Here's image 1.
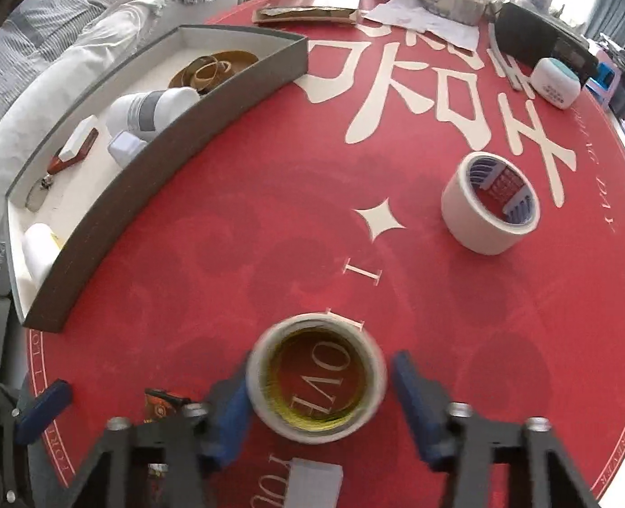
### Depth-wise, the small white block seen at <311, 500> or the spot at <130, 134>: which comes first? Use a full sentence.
Depth-wise, of the small white block seen at <311, 500> and the spot at <130, 134>, the nearer is the small white block seen at <311, 500>.

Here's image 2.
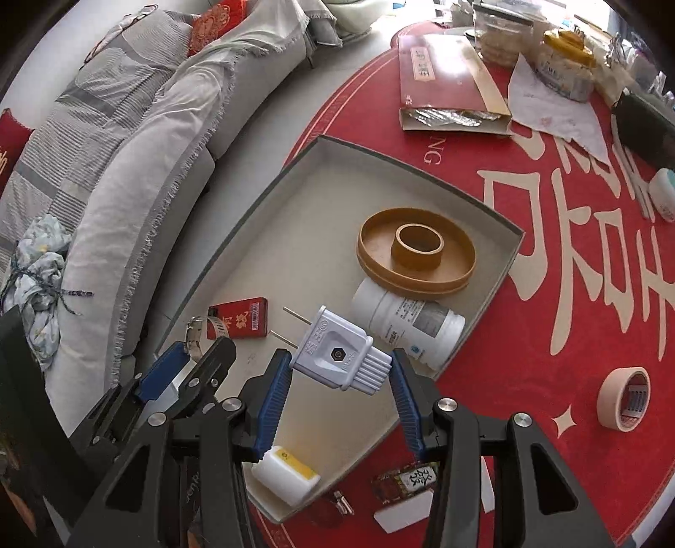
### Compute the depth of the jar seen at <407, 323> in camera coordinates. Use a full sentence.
The camera's distance to the jar seen at <407, 323> comes out to 148 mm.

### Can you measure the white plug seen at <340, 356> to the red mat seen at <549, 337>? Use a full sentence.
The actual distance between the white plug seen at <340, 356> and the red mat seen at <549, 337> is close to 166 mm.

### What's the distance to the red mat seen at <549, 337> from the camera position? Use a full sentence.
The red mat seen at <549, 337> is at a depth of 151 mm.

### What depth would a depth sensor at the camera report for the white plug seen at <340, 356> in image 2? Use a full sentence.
The camera sees the white plug seen at <340, 356> in image 2 at a depth of 110 mm.

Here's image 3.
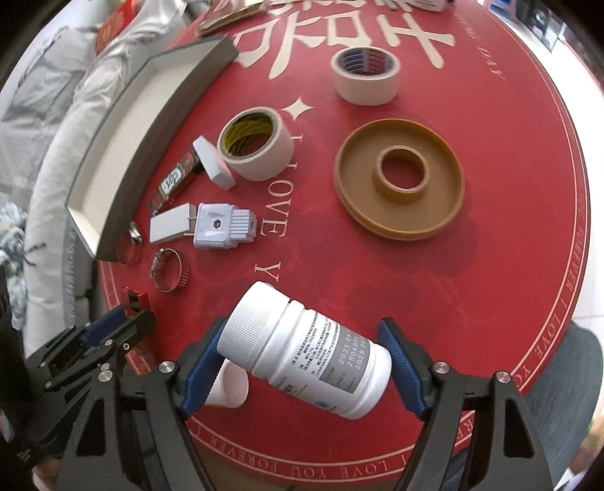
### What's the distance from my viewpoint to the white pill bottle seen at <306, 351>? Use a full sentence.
Relative to the camera, the white pill bottle seen at <306, 351> sits at a depth of 78 mm.

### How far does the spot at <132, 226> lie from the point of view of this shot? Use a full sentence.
The camera's distance to the spot at <132, 226> comes out to 181 mm.

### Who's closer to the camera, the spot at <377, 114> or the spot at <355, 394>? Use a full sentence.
Between the spot at <355, 394> and the spot at <377, 114>, the nearer to the camera turns out to be the spot at <355, 394>.

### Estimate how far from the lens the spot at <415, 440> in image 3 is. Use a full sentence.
The distance from the camera to the spot at <415, 440> in image 3 is 115 mm.

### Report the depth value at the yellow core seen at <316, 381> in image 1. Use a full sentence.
The picture puts the yellow core seen at <316, 381> in image 1 at a depth of 117 mm.

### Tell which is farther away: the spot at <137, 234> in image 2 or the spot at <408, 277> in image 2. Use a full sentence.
Depth comparison of the spot at <137, 234> in image 2 and the spot at <408, 277> in image 2: the farther is the spot at <137, 234> in image 2.

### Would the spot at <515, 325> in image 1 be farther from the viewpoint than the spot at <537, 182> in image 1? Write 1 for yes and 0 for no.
0

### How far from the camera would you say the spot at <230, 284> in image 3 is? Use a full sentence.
The depth of the spot at <230, 284> in image 3 is 159 mm.

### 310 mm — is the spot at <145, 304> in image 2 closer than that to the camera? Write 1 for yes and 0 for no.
0

